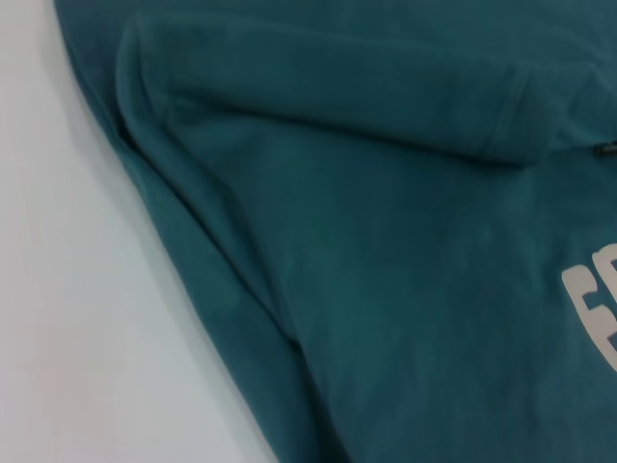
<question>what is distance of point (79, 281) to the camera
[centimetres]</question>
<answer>21.0</answer>
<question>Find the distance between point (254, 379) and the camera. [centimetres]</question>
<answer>21.1</answer>
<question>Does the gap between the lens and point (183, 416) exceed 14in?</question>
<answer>No</answer>
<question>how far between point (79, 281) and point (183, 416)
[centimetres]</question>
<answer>6.1</answer>
